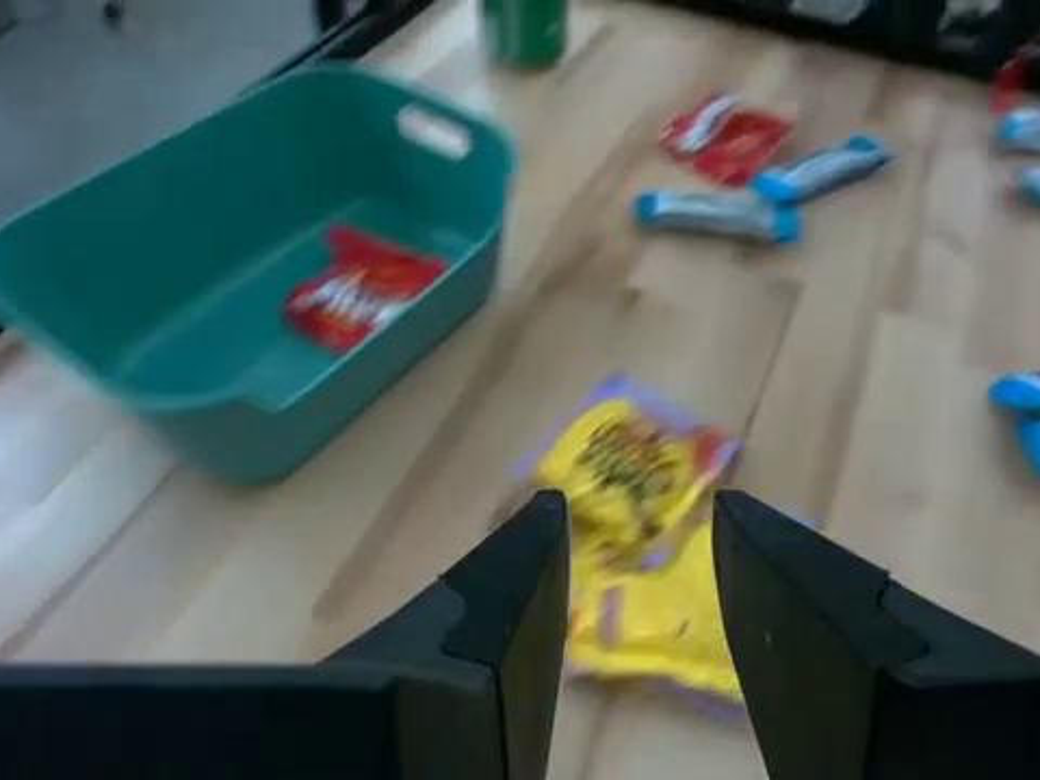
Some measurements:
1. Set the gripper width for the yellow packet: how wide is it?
63 mm.
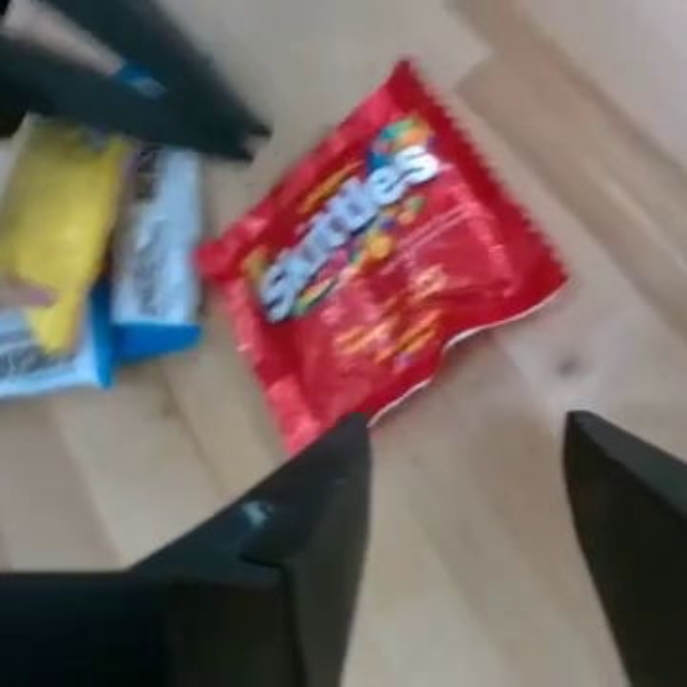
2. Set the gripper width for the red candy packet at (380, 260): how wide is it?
80 mm.
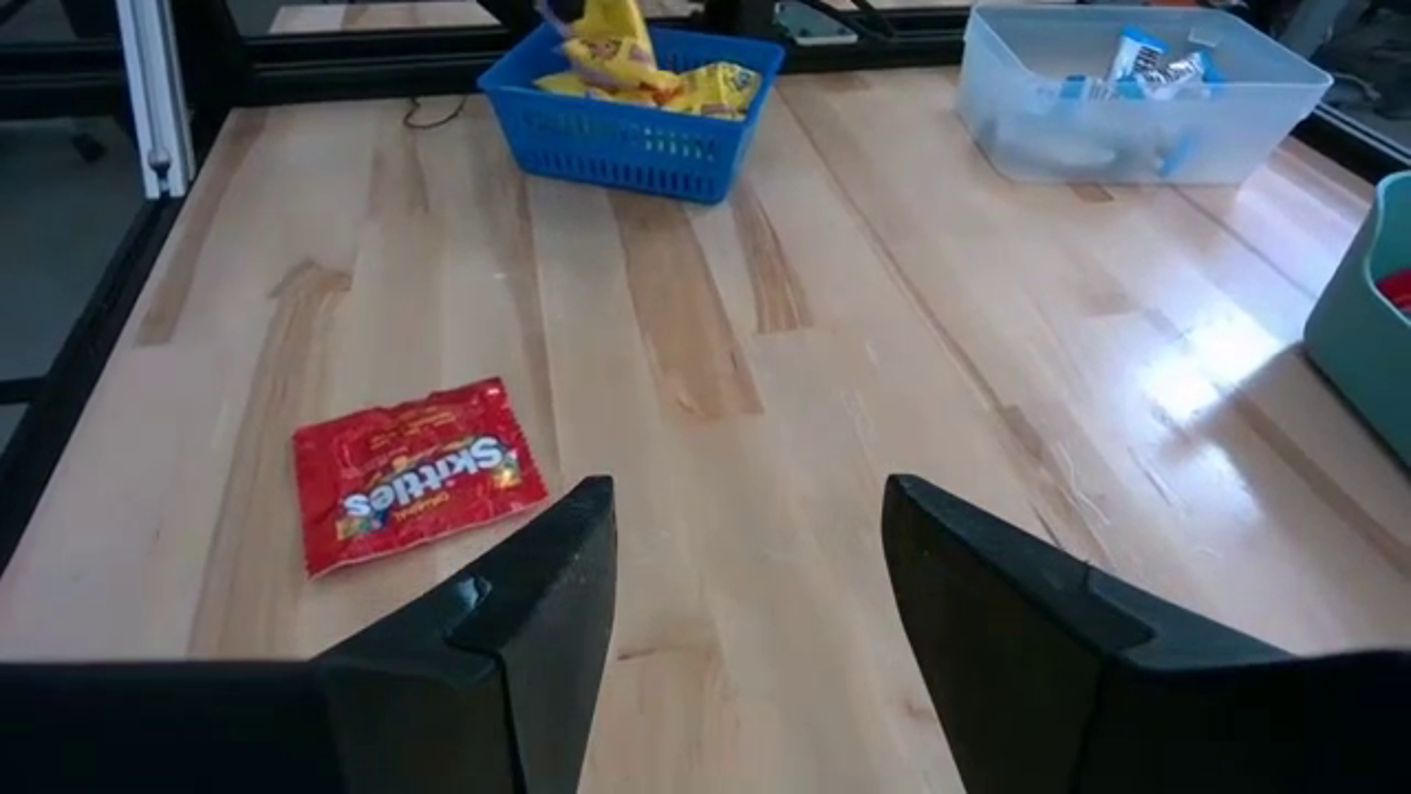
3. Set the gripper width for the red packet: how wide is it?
82 mm.
